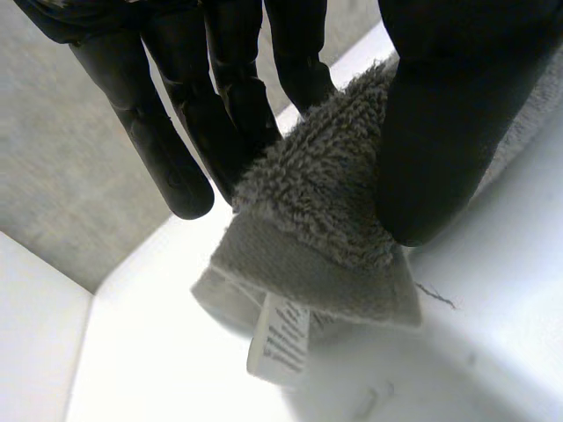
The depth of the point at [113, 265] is 26 inches.
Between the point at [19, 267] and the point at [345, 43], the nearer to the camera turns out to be the point at [19, 267].
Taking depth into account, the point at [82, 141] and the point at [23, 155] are 4 inches apart.
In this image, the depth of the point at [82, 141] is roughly 23 inches.
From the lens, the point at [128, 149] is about 24 inches away.
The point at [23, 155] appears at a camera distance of 22 inches.
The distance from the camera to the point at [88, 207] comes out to 24 inches.
